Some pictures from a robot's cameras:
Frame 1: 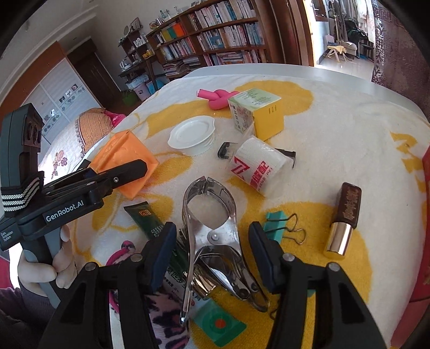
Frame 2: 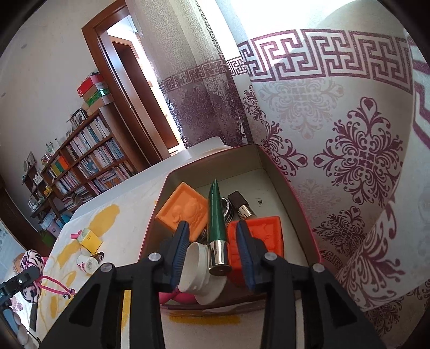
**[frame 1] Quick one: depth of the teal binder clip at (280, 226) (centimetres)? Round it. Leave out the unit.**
11

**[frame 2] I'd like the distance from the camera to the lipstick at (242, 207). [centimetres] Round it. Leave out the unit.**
22

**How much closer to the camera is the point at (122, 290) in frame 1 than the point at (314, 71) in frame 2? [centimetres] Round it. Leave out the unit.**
5

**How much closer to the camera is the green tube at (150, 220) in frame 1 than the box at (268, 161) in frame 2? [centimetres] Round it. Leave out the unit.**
9

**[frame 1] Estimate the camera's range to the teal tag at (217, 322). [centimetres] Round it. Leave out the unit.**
8

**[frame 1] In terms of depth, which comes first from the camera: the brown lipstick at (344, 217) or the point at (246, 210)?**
brown lipstick at (344, 217)

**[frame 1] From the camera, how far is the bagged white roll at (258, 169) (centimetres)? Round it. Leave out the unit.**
12

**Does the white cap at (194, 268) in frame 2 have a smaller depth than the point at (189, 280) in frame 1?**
no

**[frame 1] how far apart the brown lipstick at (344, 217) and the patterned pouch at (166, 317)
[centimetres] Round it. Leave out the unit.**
14

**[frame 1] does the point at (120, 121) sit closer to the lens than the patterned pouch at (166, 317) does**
no

